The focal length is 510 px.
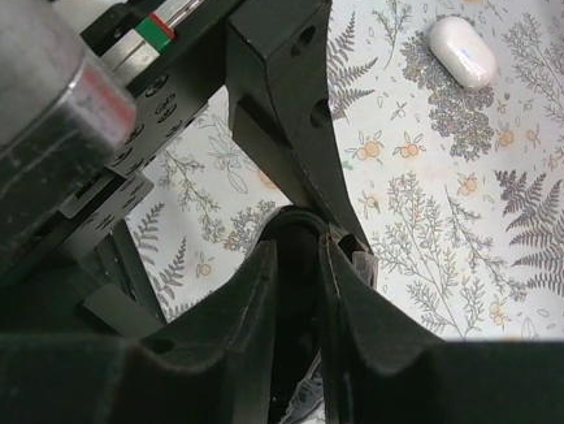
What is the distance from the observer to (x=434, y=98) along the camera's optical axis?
428mm

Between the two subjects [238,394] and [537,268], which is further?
[537,268]

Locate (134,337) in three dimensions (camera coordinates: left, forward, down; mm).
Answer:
(43, 153, 37)

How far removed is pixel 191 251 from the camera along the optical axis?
1.226ft

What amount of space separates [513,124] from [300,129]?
0.370 m

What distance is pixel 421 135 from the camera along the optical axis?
42.2cm

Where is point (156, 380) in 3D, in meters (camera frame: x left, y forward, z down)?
(0.010, 0.041, 0.013)

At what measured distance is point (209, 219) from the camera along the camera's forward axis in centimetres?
37.8

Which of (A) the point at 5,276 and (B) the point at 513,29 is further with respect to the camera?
(B) the point at 513,29

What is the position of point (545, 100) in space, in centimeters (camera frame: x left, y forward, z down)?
(-24.2, 45.3, -10.2)

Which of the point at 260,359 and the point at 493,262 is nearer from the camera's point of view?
the point at 260,359

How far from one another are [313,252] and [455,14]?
1.190 feet

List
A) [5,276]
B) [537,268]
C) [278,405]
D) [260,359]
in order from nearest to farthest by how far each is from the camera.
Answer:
[260,359], [5,276], [278,405], [537,268]

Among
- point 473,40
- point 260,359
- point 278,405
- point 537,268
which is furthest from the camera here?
point 537,268

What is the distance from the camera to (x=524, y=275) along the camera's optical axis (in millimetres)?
435

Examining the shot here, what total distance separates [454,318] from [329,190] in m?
0.301

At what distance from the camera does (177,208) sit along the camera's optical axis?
37.4cm

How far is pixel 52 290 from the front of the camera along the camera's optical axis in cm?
14.6

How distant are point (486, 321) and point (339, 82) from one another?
9.17 inches

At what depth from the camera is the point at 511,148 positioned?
441 mm

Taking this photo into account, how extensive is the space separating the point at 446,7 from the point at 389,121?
122 mm

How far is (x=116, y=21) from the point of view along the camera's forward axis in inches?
3.87

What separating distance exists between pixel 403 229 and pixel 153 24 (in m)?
0.340
